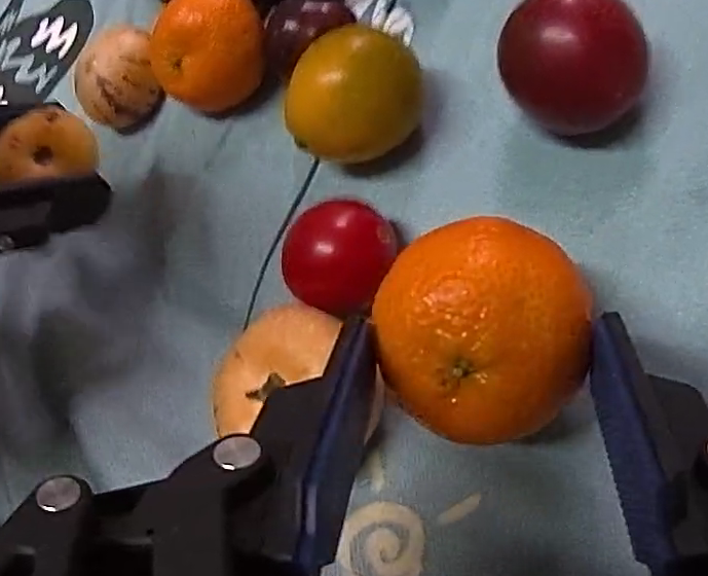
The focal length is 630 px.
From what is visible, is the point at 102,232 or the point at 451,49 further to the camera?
the point at 102,232

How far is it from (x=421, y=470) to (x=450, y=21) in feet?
0.454

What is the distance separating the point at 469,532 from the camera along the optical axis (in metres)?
0.144

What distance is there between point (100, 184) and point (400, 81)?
93 millimetres

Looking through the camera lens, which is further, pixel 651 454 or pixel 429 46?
pixel 429 46

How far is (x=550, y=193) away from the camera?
0.160 meters

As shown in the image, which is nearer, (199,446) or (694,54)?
(694,54)

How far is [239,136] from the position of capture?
8.47 inches

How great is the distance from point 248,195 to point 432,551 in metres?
0.123

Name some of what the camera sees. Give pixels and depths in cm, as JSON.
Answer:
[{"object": "orange", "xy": [487, 333], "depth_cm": 10.9}]

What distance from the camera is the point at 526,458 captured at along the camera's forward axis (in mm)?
145

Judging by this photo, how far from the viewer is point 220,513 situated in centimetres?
7.5

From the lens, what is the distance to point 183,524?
0.073m

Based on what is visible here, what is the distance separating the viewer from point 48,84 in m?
0.289

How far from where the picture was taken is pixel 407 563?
0.147 meters

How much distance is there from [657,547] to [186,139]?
206 millimetres

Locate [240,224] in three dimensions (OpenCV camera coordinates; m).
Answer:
(-0.037, -0.020, 0.204)

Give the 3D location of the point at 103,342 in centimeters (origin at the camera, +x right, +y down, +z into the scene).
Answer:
(-9.2, 2.2, 21.9)
